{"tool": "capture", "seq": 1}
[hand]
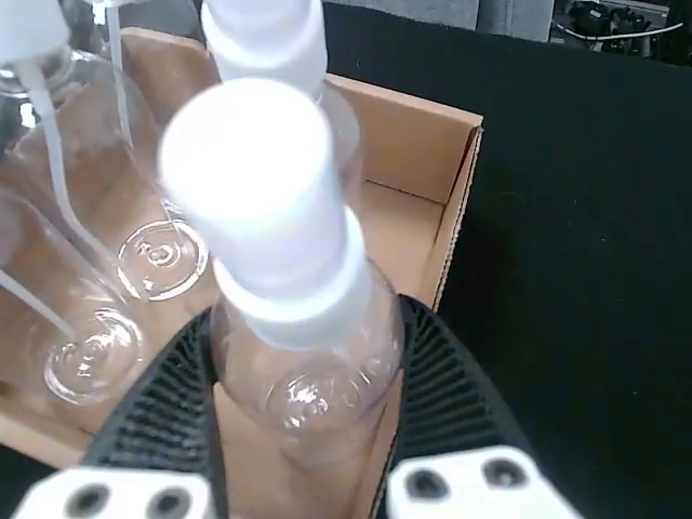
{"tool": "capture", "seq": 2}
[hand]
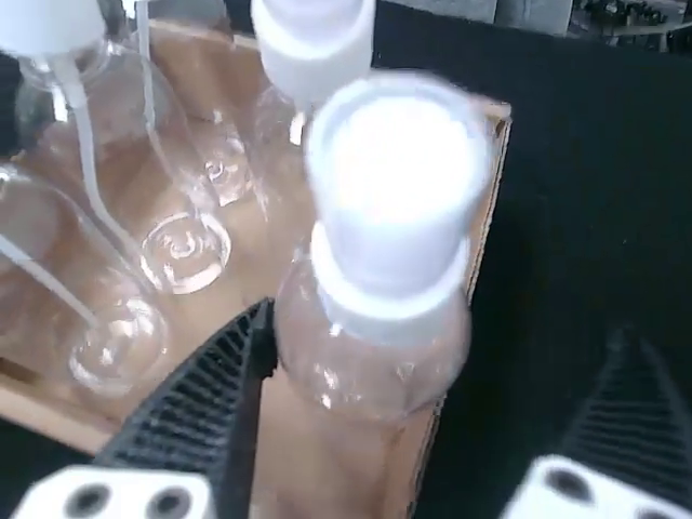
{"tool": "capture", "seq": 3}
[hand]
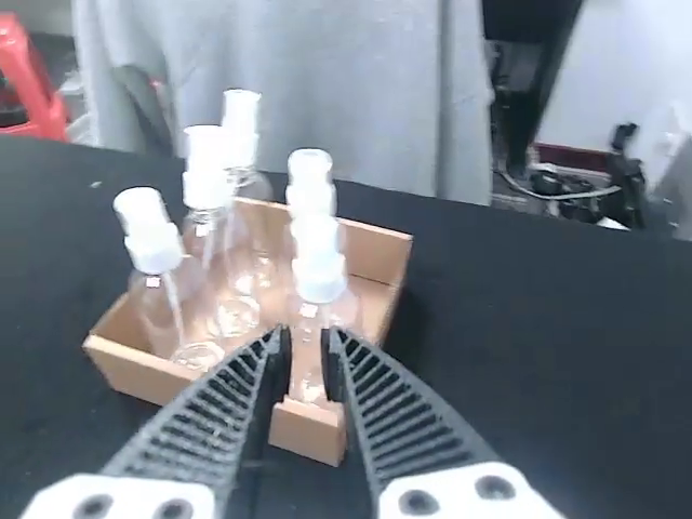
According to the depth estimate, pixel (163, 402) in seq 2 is 9.7 centimeters from the camera.
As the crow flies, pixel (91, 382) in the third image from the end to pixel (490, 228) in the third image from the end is 17.0 centimeters.
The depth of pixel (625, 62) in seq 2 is 23.6 centimeters.
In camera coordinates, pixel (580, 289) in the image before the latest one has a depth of 18.5 centimeters.
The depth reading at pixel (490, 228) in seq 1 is 20.7 centimeters.
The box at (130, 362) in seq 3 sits 27.1 centimeters from the camera.
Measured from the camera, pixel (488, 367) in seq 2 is 17.4 centimeters away.
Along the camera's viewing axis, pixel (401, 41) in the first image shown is 26.9 centimeters out.
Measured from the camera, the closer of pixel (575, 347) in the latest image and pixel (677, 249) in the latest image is pixel (575, 347) in the latest image.
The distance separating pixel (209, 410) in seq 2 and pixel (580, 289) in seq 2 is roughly 14.8 centimeters.
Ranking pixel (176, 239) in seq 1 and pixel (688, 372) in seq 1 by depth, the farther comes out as pixel (176, 239) in seq 1.
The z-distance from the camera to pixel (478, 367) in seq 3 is 30.8 centimeters.
